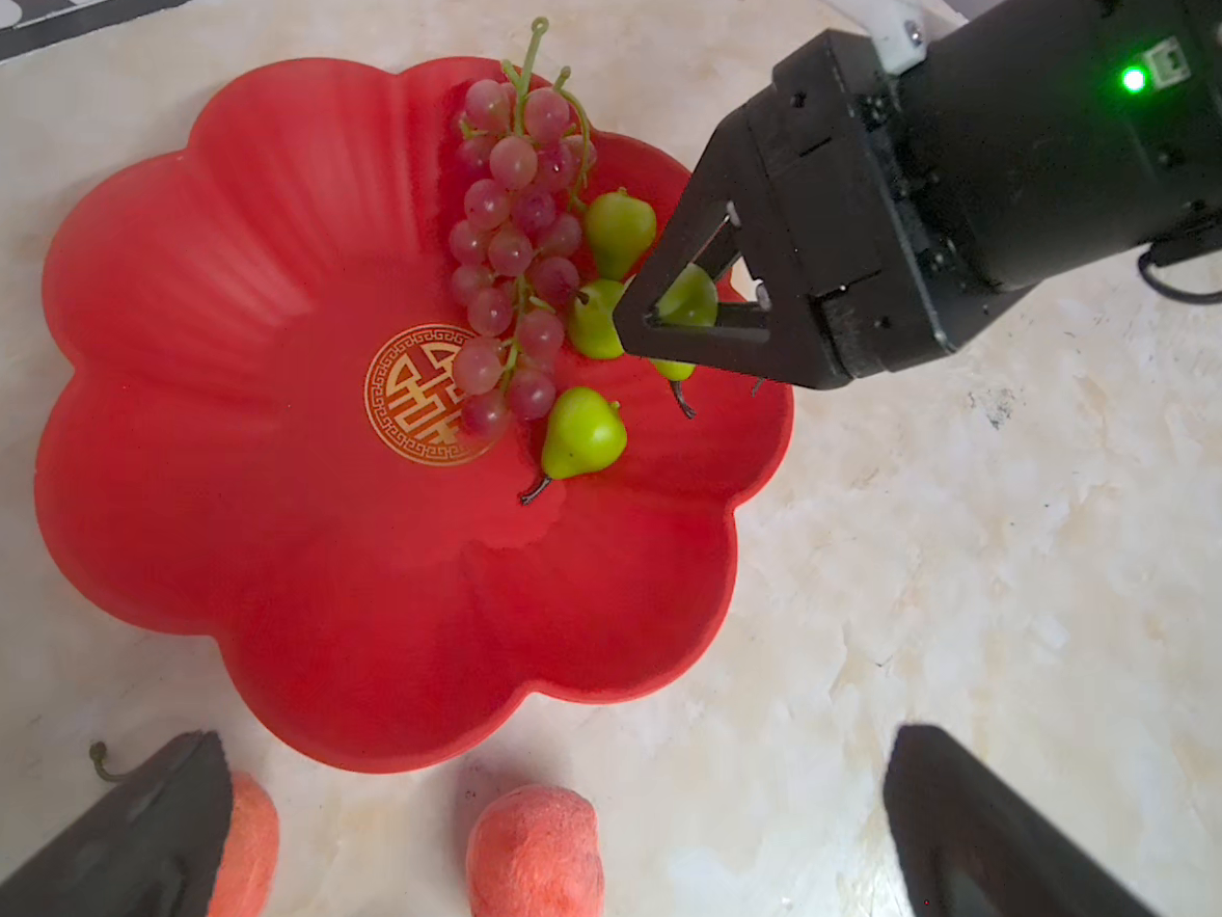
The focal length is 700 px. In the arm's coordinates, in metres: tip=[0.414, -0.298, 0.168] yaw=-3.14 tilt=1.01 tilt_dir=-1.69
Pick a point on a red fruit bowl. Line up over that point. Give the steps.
Red fruit bowl: at (267, 503)
Going straight down, the gripper lands at: (452, 797)
Error right in the image ≈ -0.071 m
Error up in the image ≈ 0.083 m
Image right, in the arm's axes = (cos(yaw), sin(yaw)) = (cos(-3.14), sin(-3.14)) = (-1.000, -0.002)
Image up, in the arm's axes = (-sin(yaw), cos(yaw)) = (0.002, -1.000)
Move = error right × image right + error up × image up = -0.071 × (-1.000, -0.002) + 0.083 × (0.002, -1.000) = (0.071, -0.083) m
New position = tip + move = (0.414, -0.298) + (0.071, -0.083) = (0.485, -0.381) m
Distance to move = √(0.071² + (-0.083)²) = 0.109 m
Lined up to begin with (within 0.02 m)? 0.109 ≥ 0.02, so no
